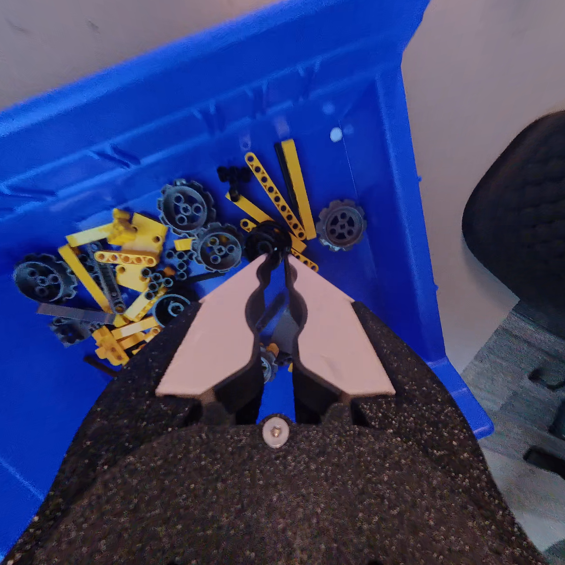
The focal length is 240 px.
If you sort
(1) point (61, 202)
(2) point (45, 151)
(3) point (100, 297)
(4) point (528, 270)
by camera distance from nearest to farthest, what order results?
(2) point (45, 151) < (1) point (61, 202) < (3) point (100, 297) < (4) point (528, 270)

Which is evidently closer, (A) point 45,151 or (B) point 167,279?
(A) point 45,151

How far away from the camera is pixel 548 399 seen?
1270mm

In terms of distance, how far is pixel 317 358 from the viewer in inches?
2.90

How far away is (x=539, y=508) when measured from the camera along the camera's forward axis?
1.531 meters

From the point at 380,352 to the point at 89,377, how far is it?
23.7cm

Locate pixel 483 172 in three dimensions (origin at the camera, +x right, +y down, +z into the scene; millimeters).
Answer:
(165, -91, 195)

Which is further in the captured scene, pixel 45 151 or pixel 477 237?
pixel 477 237

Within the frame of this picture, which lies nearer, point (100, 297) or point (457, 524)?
point (457, 524)

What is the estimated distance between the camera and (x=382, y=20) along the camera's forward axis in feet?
0.291

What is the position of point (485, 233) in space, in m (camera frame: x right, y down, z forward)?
(0.169, -0.041, 0.198)

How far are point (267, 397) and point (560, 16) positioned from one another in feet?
1.198

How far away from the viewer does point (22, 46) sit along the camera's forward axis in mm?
142

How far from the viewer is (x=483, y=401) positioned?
122.9cm

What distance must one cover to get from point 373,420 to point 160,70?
0.118 metres

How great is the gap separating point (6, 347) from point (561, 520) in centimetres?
294.7

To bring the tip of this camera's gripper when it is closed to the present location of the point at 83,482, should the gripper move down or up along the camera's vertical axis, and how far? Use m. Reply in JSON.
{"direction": "down", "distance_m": 0.055}

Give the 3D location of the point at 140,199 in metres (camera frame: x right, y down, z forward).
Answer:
(-0.102, -0.060, 0.170)

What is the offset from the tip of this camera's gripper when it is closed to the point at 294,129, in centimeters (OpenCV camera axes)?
(0.8, -8.6, 0.3)

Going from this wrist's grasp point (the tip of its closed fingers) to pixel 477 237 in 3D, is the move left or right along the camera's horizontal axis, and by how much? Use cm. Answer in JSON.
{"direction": "right", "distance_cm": 16.6}

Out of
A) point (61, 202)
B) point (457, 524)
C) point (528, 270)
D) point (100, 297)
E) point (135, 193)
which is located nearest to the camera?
point (457, 524)

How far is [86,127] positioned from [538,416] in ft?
6.772

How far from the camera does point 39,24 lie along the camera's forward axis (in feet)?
0.459

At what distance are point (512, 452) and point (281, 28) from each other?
6.974 ft

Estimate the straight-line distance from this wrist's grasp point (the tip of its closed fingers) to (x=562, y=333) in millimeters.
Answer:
437

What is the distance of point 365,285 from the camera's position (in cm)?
21.1

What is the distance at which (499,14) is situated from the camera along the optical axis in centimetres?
16.3
